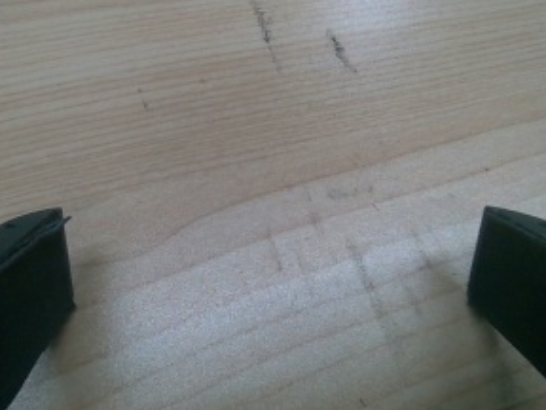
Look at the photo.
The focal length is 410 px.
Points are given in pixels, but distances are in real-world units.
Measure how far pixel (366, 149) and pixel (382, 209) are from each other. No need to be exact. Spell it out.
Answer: Two centimetres
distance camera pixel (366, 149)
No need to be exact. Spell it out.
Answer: Twelve centimetres
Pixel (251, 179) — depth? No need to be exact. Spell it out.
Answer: Eleven centimetres
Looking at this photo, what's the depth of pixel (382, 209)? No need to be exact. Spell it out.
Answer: Eleven centimetres
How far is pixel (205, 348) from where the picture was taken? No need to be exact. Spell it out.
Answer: Nine centimetres
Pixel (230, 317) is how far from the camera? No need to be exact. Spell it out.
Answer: Nine centimetres
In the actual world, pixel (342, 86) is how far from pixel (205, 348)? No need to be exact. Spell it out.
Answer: Eight centimetres
